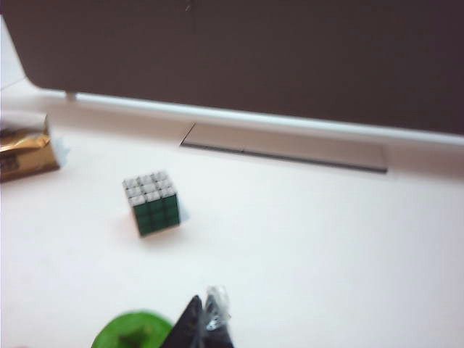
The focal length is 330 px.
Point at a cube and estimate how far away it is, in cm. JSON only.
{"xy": [153, 204], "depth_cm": 41.5}
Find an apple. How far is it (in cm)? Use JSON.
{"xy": [134, 334], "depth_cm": 26.3}
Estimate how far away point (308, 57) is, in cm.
59.2
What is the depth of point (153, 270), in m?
0.395
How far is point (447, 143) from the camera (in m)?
0.640
